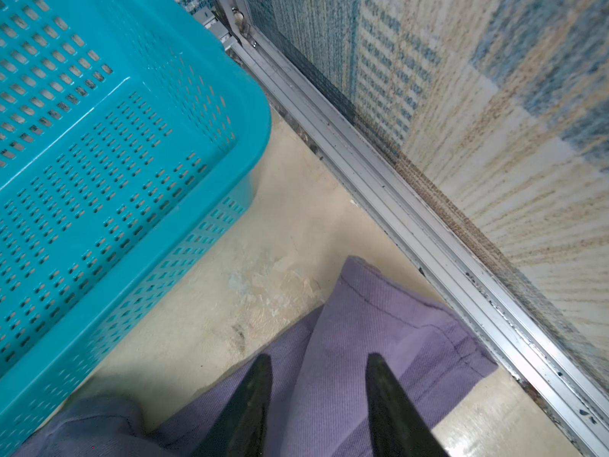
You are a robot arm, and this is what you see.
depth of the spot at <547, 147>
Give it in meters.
0.125 m
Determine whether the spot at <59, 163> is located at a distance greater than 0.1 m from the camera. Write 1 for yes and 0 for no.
1
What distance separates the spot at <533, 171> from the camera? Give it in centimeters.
14.0 cm
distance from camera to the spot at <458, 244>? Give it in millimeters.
250 mm
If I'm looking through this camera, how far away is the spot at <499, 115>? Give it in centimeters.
13.7 cm
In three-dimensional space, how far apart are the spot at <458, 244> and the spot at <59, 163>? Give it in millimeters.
403 mm
